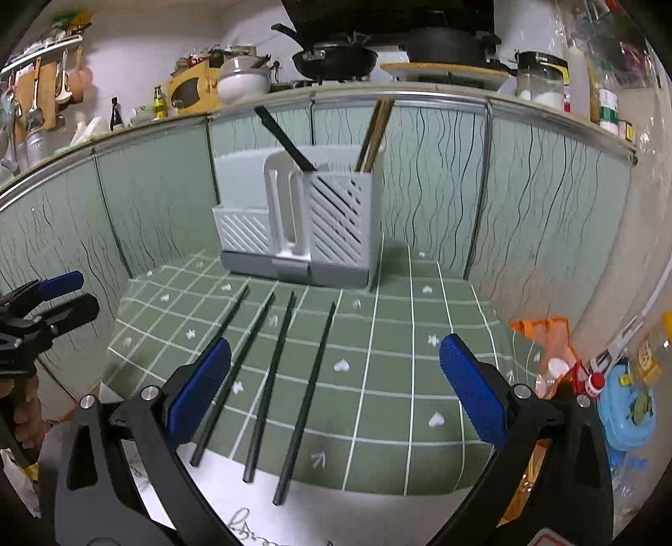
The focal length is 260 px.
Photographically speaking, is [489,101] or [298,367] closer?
[298,367]

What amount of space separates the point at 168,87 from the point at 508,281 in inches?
68.56

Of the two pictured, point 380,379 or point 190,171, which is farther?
point 190,171

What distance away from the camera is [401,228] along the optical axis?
66.4 centimetres

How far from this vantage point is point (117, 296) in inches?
23.84

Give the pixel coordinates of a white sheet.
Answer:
(336, 512)

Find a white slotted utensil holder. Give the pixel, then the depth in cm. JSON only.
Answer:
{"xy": [302, 222], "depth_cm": 32.7}

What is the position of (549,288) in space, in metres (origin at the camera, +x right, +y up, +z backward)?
(0.584, -0.055, -0.517)

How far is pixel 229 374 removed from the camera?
240mm

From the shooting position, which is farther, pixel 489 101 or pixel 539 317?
pixel 539 317

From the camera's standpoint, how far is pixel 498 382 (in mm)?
70

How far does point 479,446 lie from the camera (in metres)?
0.159

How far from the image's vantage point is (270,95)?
621 mm

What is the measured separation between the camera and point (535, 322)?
48.9cm

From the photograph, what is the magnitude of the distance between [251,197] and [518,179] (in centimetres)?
55.1

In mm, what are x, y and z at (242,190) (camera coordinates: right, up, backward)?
(-130, 111, -343)

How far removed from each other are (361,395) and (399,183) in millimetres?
527

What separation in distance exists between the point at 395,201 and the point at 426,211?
0.083m

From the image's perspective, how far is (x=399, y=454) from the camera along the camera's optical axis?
0.168 m
